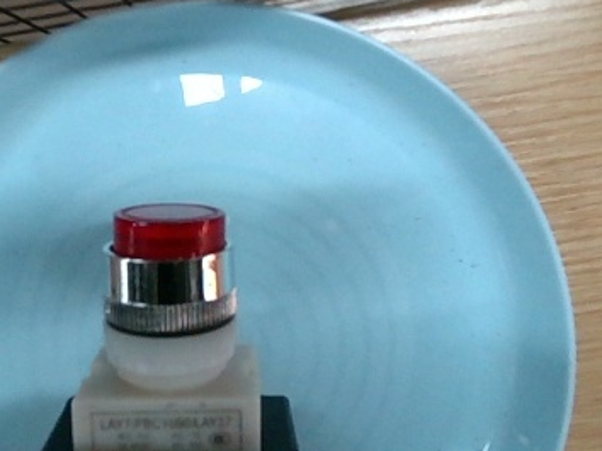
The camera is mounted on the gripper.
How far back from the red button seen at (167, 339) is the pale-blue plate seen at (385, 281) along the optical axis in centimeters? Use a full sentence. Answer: Behind the red button seen at (167, 339), at a greater camera distance, sits the pale-blue plate seen at (385, 281), by 5.6 cm.
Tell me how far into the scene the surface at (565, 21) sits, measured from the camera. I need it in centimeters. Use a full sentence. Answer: Looking through the camera, the surface at (565, 21) is about 19.2 cm away.
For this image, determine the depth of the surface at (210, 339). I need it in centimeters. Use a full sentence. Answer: The depth of the surface at (210, 339) is 13.5 cm.
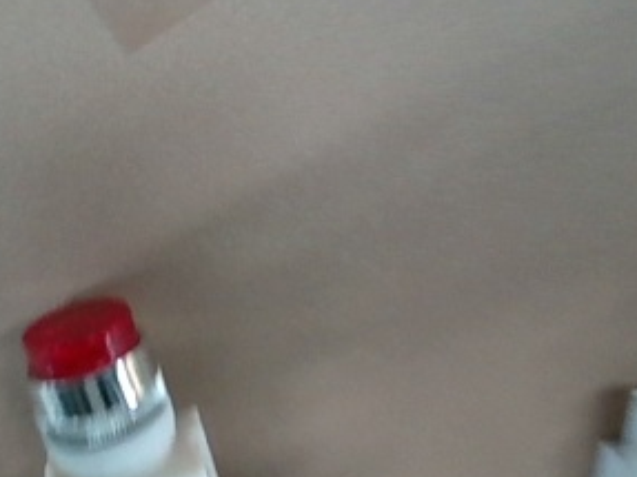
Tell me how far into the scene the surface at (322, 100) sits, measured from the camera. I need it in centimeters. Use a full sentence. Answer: Looking through the camera, the surface at (322, 100) is about 18.2 cm away.
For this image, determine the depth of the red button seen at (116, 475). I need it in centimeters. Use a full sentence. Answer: The depth of the red button seen at (116, 475) is 17.0 cm.
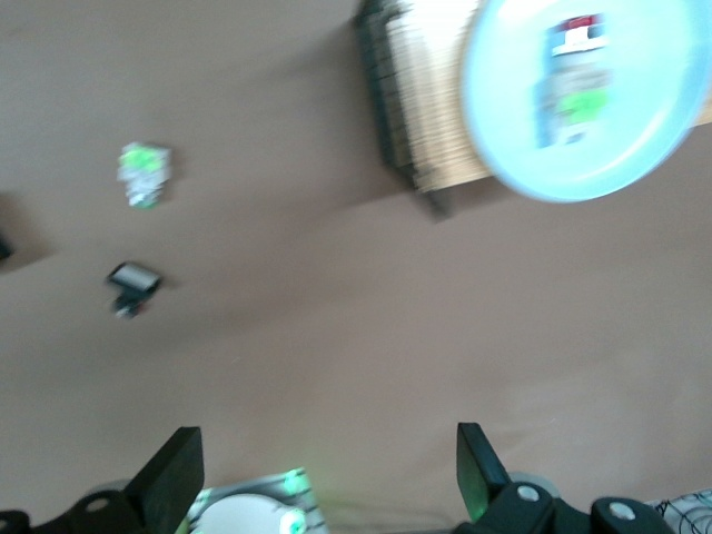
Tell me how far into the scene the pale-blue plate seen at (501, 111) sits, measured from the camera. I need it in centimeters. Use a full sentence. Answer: Looking through the camera, the pale-blue plate seen at (501, 111) is about 31.9 cm away.
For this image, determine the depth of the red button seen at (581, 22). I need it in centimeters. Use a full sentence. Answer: The depth of the red button seen at (581, 22) is 30.7 cm.
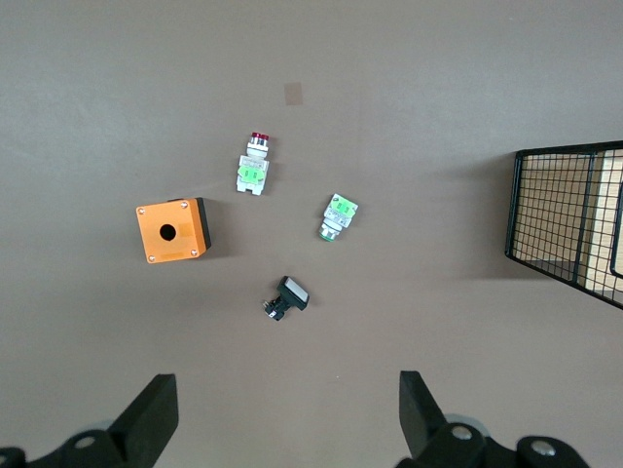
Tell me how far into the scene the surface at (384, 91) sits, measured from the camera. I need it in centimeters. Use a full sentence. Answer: Looking through the camera, the surface at (384, 91) is about 52.4 cm away.
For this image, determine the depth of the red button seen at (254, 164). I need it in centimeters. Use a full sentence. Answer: The depth of the red button seen at (254, 164) is 51.5 cm.
